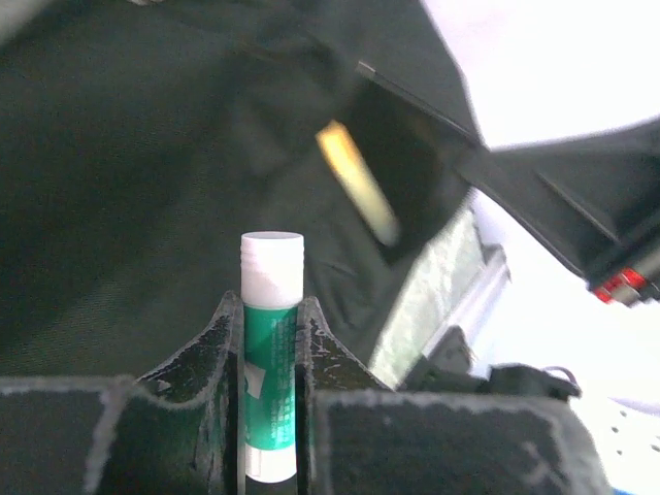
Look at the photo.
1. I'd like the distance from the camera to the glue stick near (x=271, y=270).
About 0.113 m
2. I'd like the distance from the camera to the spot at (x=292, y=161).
About 0.274 m
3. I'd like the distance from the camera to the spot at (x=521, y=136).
About 0.623 m
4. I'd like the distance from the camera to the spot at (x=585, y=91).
About 0.556 m
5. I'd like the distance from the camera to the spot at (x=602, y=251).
About 0.217 m
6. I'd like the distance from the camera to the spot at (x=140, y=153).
About 0.192 m
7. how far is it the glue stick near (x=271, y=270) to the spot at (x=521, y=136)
About 0.599 m
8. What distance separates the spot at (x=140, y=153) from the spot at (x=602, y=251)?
About 0.217 m
